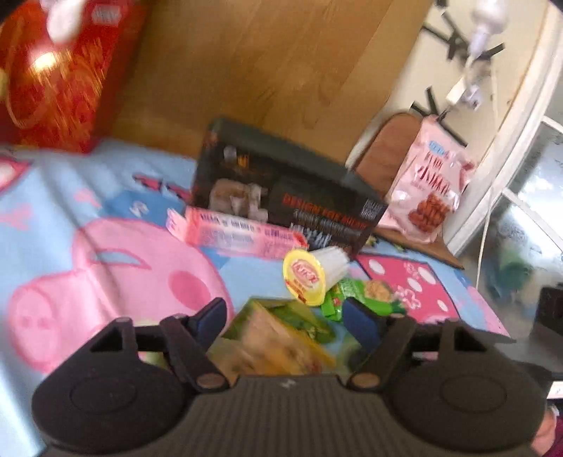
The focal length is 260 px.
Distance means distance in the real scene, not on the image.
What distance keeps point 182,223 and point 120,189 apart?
9.1 centimetres

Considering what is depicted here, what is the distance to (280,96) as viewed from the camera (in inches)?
14.36

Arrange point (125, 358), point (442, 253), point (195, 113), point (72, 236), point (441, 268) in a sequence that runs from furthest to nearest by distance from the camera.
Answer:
point (442, 253) → point (441, 268) → point (195, 113) → point (72, 236) → point (125, 358)

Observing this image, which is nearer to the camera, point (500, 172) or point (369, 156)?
point (369, 156)

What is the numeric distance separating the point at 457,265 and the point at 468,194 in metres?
0.243

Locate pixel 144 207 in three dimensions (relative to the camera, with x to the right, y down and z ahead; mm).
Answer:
(-133, -31, 215)

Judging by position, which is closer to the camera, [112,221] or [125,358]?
[125,358]

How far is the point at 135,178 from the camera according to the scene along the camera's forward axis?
246 mm

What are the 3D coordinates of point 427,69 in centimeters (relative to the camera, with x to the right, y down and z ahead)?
(27.3, -33.8, 37.9)

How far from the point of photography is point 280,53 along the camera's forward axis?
315mm

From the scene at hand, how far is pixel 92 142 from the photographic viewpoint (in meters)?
0.237

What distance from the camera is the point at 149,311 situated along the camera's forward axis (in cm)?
14.3

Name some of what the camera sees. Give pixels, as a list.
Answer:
- yellow snack packet (271, 346)

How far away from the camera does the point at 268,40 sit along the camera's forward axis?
0.975 feet

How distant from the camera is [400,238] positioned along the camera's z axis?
1.456 ft

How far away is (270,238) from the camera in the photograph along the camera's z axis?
0.233 metres

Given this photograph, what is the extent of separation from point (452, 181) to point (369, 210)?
0.303m

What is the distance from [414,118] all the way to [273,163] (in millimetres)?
376
